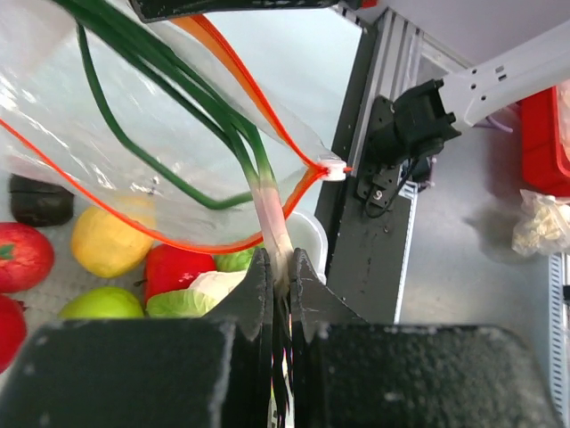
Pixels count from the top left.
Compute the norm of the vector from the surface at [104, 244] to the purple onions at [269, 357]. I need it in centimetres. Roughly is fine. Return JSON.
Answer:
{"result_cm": null}
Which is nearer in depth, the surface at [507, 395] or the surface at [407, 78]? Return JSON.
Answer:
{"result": "surface at [507, 395]"}
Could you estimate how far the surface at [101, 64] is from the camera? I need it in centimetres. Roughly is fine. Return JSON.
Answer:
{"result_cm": 41}
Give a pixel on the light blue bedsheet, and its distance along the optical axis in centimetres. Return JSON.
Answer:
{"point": null, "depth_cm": null}
